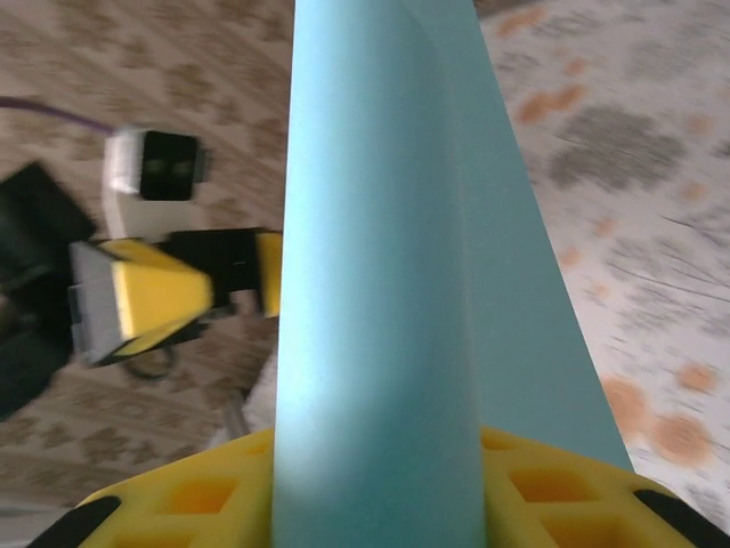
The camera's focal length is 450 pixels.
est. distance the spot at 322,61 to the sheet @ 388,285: 47 millimeters
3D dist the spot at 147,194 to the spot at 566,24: 484 millimeters
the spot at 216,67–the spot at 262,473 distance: 698 millimeters
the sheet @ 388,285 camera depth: 69 millimeters
